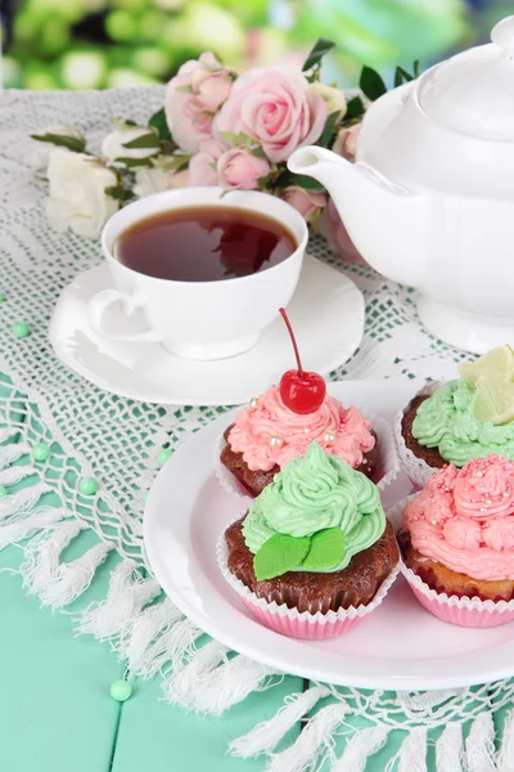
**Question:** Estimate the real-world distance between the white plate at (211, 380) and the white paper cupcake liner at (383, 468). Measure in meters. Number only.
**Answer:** 0.111

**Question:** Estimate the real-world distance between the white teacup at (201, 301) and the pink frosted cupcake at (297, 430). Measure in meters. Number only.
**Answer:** 0.103

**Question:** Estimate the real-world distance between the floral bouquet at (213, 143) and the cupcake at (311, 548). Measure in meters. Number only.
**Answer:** 0.292

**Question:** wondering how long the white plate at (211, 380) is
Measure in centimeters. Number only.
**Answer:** 14.7

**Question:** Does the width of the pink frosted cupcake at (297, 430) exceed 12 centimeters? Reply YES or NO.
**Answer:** NO

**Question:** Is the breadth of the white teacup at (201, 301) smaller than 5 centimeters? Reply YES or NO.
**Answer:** NO

